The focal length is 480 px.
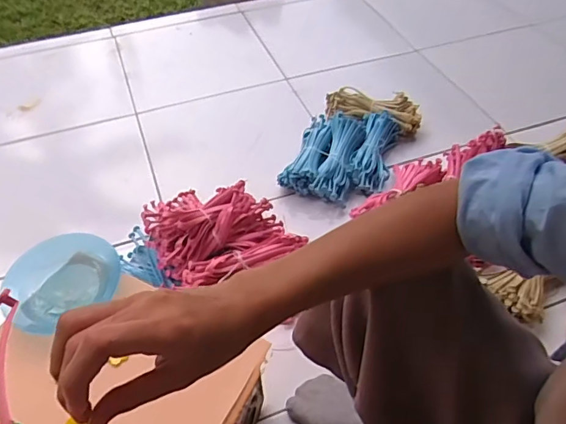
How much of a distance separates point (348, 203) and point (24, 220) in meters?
1.76

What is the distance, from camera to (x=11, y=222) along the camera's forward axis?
2105 mm

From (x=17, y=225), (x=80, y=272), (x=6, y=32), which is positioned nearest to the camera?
(x=80, y=272)

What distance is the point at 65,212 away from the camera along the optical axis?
7.124 feet

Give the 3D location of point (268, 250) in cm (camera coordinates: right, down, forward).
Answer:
(-2.4, 6.3, 78.2)

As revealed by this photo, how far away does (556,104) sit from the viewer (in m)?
1.25

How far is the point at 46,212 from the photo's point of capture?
7.094 feet

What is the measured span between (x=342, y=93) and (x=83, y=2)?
1440mm

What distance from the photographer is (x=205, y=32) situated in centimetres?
136.1

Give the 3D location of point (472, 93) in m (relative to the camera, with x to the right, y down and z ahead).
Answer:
(0.499, -0.311, 1.250)

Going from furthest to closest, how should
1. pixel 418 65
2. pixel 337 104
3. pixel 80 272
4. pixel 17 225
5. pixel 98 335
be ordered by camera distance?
pixel 17 225 > pixel 418 65 > pixel 337 104 > pixel 80 272 > pixel 98 335

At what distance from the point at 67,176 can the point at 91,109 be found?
78.2 cm

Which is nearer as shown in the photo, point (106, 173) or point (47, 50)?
point (47, 50)

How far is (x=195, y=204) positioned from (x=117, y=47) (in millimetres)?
692

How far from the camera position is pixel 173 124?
122.5 cm

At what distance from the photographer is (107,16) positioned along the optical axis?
6.351ft

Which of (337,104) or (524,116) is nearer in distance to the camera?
(337,104)

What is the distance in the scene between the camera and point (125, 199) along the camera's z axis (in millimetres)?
2256

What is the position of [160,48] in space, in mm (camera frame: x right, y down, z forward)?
(-344, -458, 1333)

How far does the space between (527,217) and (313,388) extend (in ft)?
1.58

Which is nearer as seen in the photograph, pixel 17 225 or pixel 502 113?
pixel 502 113

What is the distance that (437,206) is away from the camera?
1.160 ft

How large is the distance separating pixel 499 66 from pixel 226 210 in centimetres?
84.9
